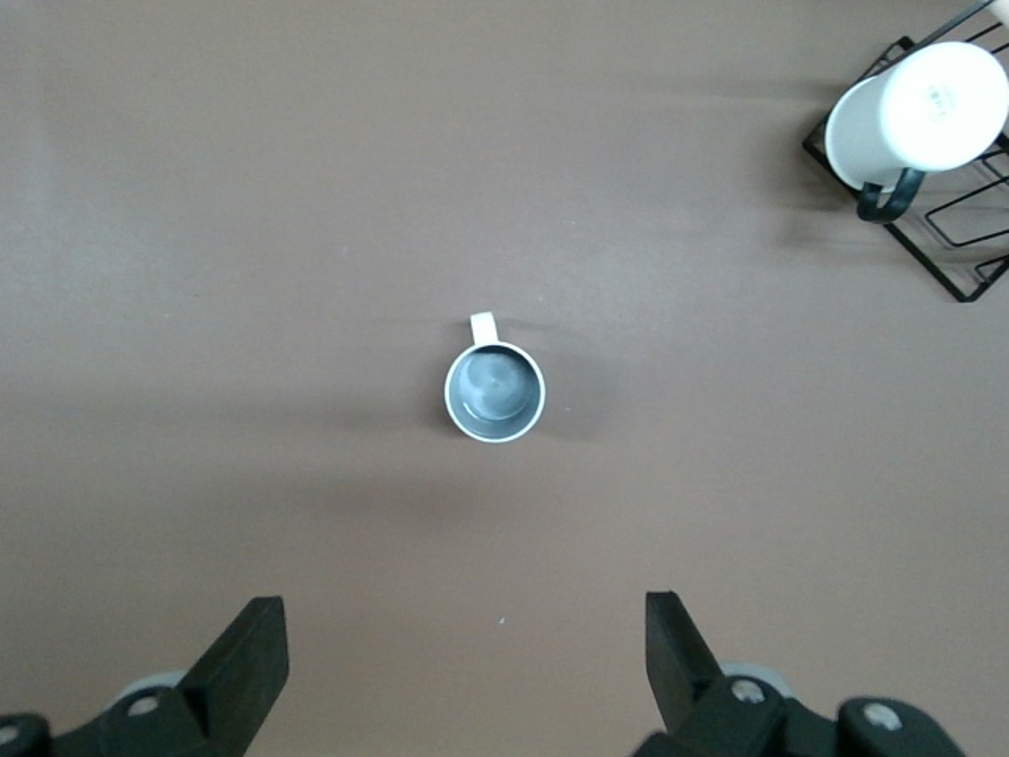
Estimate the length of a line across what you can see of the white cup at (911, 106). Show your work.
True span ≈ 8.3 cm
Edge pixels: (891, 66), (943, 170)
Apparent span = √((943 - 891)² + (170 - 66)²) = 116 px
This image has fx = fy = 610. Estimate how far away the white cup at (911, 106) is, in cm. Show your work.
Depth = focal length · true span / apparent span = 610 · 8.3 / 116 = 43.6 cm
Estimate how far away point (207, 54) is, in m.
0.565
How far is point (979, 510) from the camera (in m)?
0.599
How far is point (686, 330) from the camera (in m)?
0.586
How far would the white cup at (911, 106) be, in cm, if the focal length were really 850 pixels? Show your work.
Depth = focal length · true span / apparent span = 850 · 8.3 / 116 = 60.8 cm
